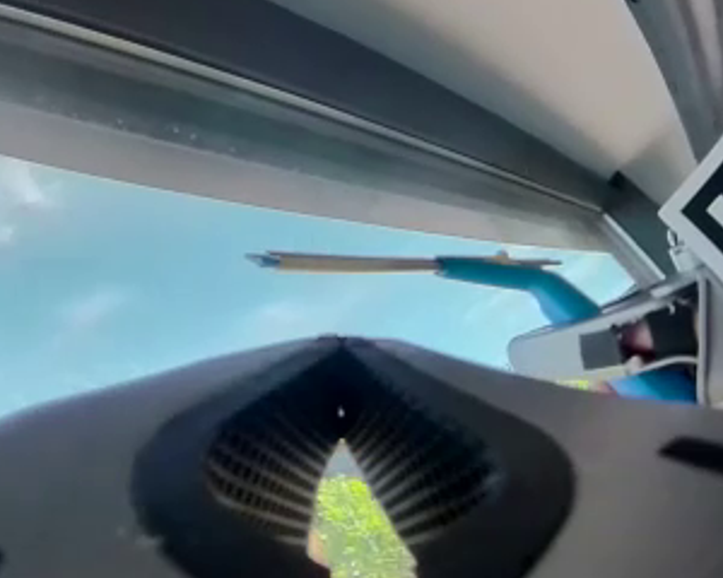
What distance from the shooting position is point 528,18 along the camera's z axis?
388mm

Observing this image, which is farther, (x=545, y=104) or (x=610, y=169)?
(x=610, y=169)

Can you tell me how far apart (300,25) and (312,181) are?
23.4 centimetres

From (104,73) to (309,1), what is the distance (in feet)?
0.72

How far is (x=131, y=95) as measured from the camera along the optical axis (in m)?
0.27

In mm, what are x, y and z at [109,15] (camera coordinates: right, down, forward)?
(-214, -211, 202)

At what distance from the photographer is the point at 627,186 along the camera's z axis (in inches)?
37.00

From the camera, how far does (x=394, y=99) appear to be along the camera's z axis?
1.341 feet

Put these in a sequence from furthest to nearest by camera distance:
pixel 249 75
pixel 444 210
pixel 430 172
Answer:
pixel 444 210 → pixel 430 172 → pixel 249 75

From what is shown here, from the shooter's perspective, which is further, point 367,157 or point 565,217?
point 565,217

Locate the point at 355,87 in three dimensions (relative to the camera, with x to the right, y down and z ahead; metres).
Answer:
(-0.005, -0.227, 0.370)

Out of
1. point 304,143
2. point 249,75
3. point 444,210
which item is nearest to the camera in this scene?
point 249,75

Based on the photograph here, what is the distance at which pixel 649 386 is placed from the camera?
17.4cm

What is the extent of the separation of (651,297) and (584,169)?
869 mm

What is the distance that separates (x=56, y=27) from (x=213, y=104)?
0.16 metres

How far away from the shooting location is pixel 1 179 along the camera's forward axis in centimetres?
26.9

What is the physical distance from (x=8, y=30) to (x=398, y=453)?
38.6 centimetres

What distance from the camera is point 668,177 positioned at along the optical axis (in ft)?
3.95

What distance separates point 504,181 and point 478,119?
144mm

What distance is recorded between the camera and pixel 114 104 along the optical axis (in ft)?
0.92

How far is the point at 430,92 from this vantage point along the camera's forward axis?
444mm

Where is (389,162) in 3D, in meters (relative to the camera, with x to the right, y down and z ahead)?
(0.039, -0.169, 0.472)

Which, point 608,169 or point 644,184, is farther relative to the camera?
point 644,184
